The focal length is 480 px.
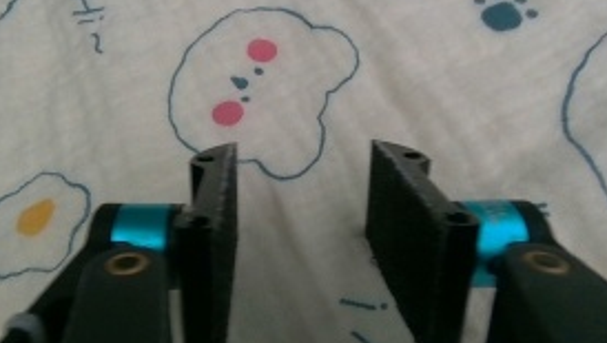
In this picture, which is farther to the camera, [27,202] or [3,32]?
[3,32]

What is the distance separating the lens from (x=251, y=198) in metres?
0.121

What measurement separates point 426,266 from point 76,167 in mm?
97

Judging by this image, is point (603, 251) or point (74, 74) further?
point (74, 74)

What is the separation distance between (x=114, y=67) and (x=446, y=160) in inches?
3.91

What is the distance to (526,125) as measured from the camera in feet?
0.413

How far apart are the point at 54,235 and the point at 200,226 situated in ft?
0.238

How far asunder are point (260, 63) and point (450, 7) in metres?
0.058

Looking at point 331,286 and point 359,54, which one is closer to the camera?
point 331,286

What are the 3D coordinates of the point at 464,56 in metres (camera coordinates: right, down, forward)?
(0.043, -0.032, 0.136)

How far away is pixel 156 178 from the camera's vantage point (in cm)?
12.4

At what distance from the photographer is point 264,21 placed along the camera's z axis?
0.481ft

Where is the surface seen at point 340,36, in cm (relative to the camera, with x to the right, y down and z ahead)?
(1.0, -4.0, 14.2)

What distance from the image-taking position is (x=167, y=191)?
0.389 ft

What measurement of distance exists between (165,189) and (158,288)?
64 millimetres

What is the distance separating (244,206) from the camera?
12.0cm

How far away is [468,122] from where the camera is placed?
127mm

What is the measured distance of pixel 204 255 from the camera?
2.60 inches

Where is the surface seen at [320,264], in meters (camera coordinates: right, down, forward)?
(0.004, 0.022, 0.113)

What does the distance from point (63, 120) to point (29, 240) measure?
0.120 feet

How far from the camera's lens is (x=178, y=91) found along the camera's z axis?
137 mm
